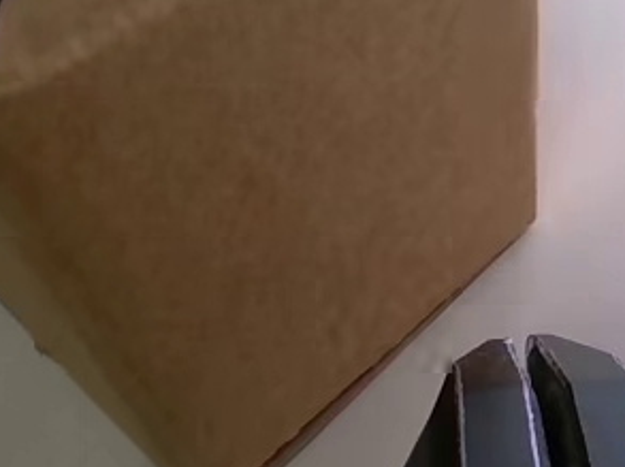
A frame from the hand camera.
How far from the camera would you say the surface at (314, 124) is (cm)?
about 9.6 cm
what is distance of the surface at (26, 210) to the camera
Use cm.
about 8.0 cm
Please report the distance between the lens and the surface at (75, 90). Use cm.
about 7.6 cm
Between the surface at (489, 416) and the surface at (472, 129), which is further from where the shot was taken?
the surface at (472, 129)
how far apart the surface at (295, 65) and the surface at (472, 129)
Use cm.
about 3.5 cm
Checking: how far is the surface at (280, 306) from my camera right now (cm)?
about 10.4 cm
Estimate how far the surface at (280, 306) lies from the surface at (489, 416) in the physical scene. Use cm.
about 3.9 cm
